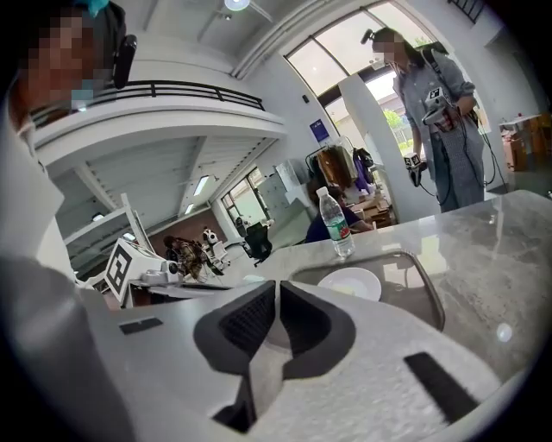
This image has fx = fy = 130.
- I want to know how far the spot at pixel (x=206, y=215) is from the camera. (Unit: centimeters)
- 535.3 centimeters
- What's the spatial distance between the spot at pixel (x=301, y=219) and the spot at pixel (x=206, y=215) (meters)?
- 4.365 meters
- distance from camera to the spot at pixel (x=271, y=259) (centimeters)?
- 65.3 centimeters
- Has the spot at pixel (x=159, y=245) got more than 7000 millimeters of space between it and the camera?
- nope
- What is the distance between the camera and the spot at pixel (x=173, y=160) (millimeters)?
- 2123 millimeters
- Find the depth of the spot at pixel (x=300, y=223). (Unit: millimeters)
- 3109 millimeters
